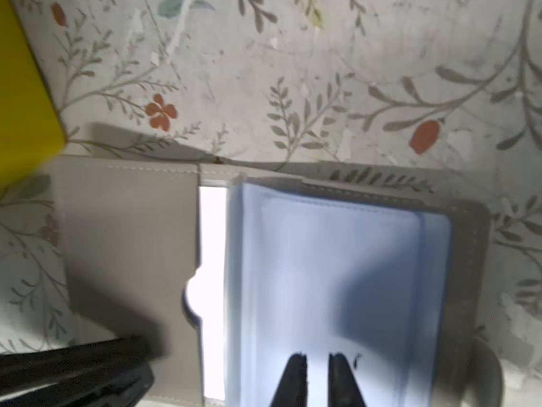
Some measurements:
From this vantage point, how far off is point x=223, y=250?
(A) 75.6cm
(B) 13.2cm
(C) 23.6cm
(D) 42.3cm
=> B
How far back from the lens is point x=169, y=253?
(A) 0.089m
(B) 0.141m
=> B
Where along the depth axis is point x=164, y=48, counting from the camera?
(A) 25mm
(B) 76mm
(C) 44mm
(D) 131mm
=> D
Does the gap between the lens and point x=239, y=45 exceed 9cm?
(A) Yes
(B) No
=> A
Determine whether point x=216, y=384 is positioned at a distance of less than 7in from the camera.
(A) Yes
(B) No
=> A
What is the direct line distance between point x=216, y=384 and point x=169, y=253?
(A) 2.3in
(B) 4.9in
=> A
